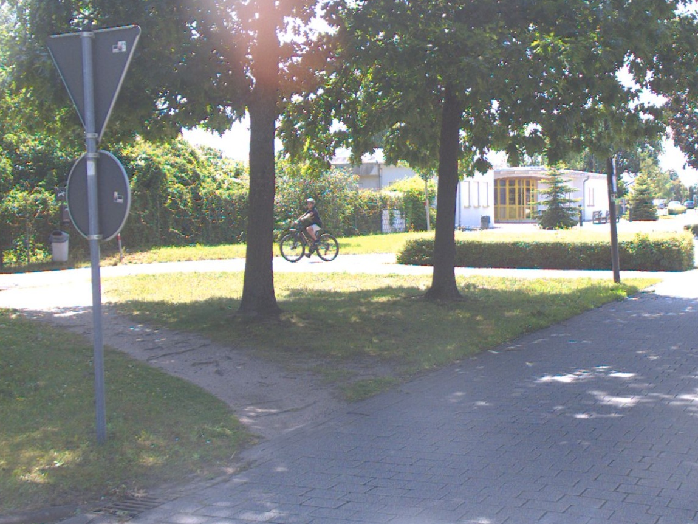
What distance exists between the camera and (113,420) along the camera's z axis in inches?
299

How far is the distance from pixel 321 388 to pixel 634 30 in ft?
23.7

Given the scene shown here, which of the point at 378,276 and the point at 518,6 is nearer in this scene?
the point at 518,6

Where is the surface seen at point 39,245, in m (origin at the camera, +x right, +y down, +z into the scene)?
(-7.99, -0.43, 26.26)

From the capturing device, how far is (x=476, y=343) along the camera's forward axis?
11.3 m

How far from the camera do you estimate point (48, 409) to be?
8070mm

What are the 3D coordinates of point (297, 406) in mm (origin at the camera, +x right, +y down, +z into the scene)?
(-421, 1143, 8282)

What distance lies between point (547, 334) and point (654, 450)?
19.1ft

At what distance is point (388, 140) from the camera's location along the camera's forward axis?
1723 cm

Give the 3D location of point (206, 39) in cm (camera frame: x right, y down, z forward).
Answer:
(-197, -293, 1371)

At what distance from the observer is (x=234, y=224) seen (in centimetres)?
3300

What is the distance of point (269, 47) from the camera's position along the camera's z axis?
500 inches

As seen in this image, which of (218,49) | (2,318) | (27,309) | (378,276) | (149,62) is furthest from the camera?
(378,276)

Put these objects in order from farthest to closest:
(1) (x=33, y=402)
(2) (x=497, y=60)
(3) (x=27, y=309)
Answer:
(3) (x=27, y=309) > (2) (x=497, y=60) > (1) (x=33, y=402)

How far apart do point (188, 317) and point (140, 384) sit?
4679mm

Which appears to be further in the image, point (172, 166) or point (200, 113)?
point (172, 166)

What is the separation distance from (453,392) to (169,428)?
2.62 m

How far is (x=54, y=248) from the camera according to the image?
26.2 meters

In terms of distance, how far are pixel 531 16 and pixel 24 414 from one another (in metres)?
7.82

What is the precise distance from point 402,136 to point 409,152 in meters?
0.55

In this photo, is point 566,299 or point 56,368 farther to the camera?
point 566,299

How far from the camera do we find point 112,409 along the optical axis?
26.1 feet

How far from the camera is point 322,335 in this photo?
38.7ft
